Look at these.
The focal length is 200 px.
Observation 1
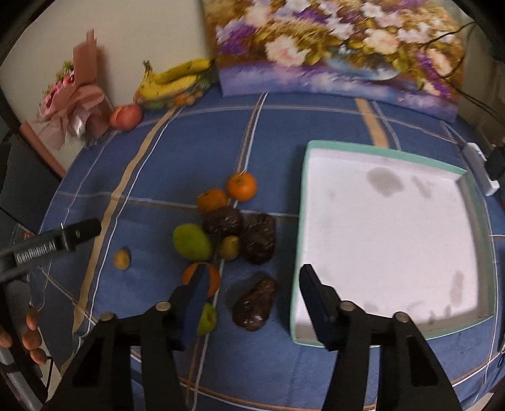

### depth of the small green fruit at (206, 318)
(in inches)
Roughly 6.0 inches.

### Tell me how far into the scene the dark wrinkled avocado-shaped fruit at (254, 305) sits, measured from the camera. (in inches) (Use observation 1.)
Roughly 6.1 inches.

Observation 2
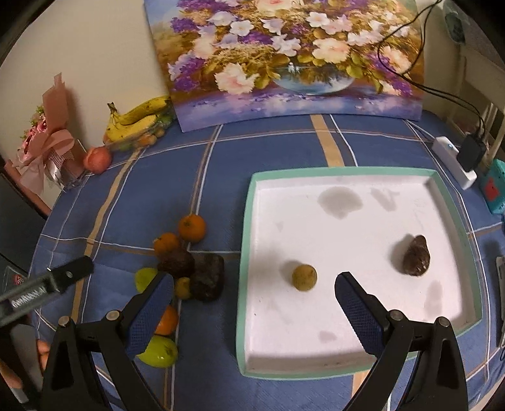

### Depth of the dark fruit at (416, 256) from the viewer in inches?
Roughly 5.8 inches.

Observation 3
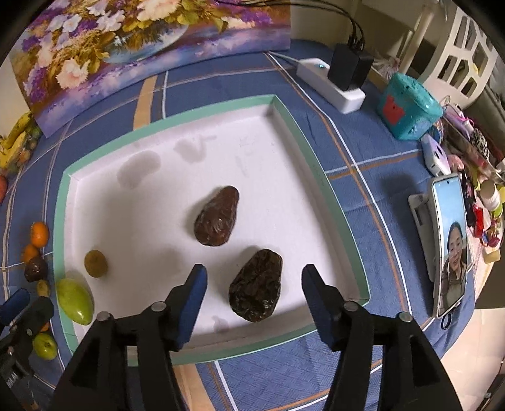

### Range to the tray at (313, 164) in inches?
Roughly 6.8 inches.

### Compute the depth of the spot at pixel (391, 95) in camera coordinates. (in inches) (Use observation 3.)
Roughly 8.0 inches.

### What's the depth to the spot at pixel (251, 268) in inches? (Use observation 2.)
Roughly 8.0 inches.

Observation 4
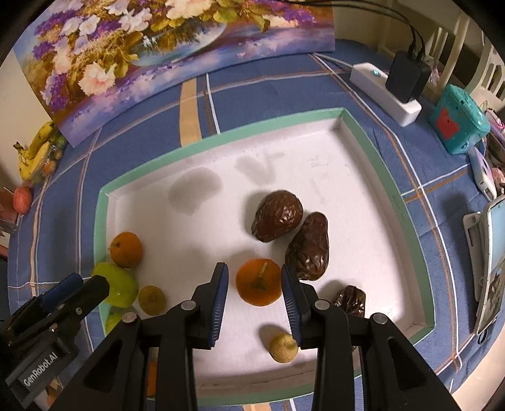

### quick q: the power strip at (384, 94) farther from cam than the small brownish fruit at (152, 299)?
Yes.

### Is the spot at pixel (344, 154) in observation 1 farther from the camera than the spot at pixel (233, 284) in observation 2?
Yes.

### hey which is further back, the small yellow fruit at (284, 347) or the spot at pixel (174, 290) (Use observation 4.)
The spot at pixel (174, 290).

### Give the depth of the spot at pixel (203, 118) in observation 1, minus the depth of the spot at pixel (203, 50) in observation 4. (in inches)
4.5 inches.

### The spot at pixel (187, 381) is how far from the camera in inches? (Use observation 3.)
Roughly 4.6 inches.

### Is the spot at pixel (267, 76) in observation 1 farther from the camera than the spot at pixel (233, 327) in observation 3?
Yes.

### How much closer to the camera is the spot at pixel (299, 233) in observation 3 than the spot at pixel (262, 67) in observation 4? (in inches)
3.8 inches.

